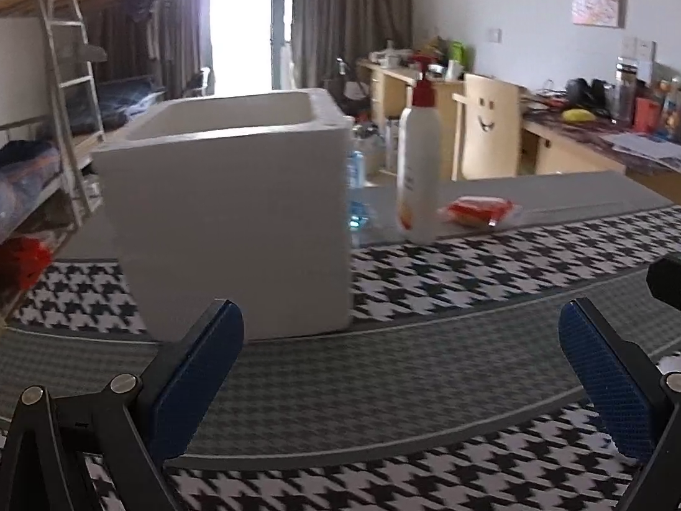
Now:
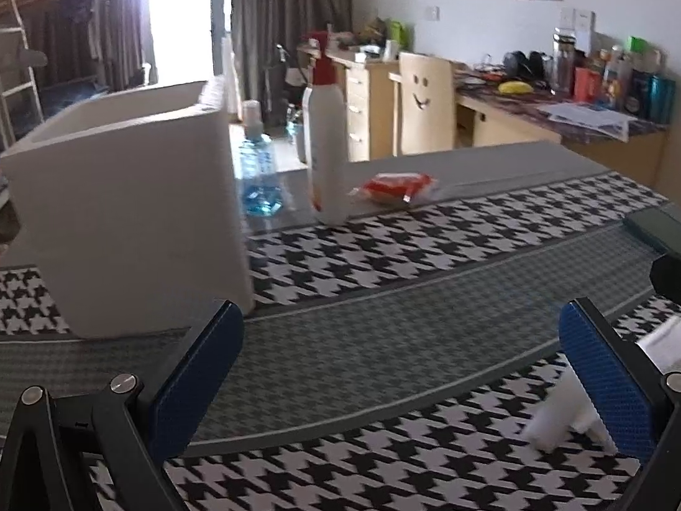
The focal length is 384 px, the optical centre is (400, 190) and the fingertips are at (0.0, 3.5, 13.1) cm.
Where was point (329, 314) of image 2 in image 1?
[425, 331]
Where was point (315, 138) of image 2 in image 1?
[411, 159]
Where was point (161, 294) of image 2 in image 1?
[258, 304]
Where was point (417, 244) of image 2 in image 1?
[504, 268]
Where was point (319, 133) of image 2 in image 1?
[416, 154]
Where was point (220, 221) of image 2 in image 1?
[333, 236]
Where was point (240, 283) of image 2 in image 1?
[343, 297]
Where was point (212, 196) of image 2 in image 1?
[325, 211]
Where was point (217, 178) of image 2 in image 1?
[335, 193]
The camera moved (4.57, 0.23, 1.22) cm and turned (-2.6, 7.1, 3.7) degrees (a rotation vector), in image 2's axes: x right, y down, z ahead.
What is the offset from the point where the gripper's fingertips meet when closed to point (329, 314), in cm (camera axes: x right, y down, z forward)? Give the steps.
Match in image 1: (425, 331)
Lens distortion: too large to triangulate
Estimated depth ≈ 28.2 cm
Right of the camera ≈ -5.5 cm
Down from the camera ≈ 9.6 cm
From the fingertips = (right, down, depth) − fingertips = (-5.5, 9.6, 28.2) − (0.0, 3.5, 13.1) = (-5.5, 6.1, 15.1) cm
Between the fingers? no
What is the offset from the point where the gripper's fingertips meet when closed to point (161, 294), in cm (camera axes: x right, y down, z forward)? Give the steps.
Match in image 1: (258, 304)
Lens distortion: too large to triangulate
Estimated depth ≈ 22.9 cm
Right of the camera ≈ -17.1 cm
Down from the camera ≈ 7.5 cm
From the fingertips = (right, down, depth) − fingertips = (-17.1, 7.5, 22.9) − (0.0, 3.5, 13.1) = (-17.1, 4.0, 9.8) cm
Between the fingers? no
